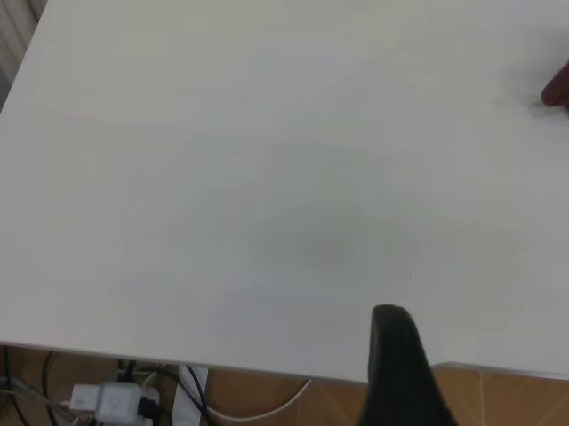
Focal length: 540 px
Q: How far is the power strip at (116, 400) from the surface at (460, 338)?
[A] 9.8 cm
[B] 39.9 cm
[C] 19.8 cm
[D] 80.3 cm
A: D
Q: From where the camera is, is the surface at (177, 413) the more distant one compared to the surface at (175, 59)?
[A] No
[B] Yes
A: B
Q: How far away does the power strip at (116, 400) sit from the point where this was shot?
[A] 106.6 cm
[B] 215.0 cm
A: A
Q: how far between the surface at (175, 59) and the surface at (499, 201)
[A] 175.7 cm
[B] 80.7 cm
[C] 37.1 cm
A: C
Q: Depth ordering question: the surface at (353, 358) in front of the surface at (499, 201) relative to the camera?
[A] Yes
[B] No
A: A
